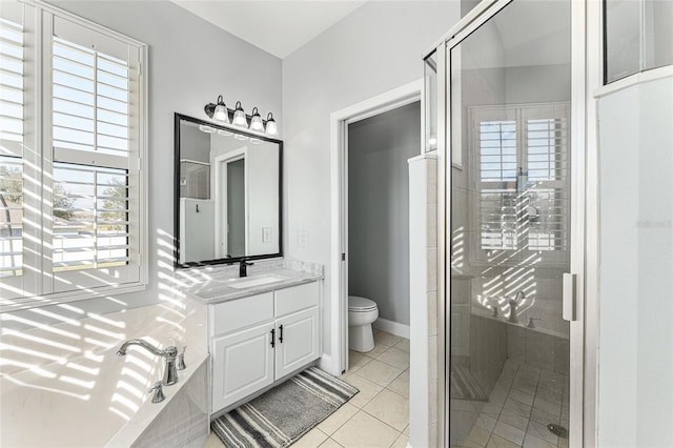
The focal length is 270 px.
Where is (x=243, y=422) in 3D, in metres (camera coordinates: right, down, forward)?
(-0.58, 1.24, 1.68)

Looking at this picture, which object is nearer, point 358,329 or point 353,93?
point 353,93

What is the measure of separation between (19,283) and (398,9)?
2.70m

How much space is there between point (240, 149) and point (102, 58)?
0.98 meters

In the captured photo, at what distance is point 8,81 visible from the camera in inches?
52.5

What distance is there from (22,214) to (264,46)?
2.14 metres

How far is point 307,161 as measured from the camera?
8.00 ft

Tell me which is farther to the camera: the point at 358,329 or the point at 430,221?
the point at 358,329

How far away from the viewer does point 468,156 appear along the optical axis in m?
1.21

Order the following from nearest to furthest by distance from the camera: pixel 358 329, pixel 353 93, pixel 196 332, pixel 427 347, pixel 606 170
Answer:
pixel 606 170, pixel 427 347, pixel 196 332, pixel 353 93, pixel 358 329

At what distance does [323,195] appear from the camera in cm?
230

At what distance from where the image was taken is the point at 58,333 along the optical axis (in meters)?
1.46

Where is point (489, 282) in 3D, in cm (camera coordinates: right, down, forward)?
(64, 25, 113)

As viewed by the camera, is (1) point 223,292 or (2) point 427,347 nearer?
(2) point 427,347

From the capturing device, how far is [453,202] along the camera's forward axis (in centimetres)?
126

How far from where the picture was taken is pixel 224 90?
2.23 m

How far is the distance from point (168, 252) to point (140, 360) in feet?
2.24

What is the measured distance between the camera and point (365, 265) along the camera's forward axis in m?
3.28

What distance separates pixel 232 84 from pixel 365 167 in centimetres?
164

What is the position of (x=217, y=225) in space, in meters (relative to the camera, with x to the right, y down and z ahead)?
(-0.97, 0.01, 2.18)

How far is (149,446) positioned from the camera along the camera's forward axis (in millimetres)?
1093

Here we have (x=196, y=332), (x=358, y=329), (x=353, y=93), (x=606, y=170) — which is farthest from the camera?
(x=358, y=329)

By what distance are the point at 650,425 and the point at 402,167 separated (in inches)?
101
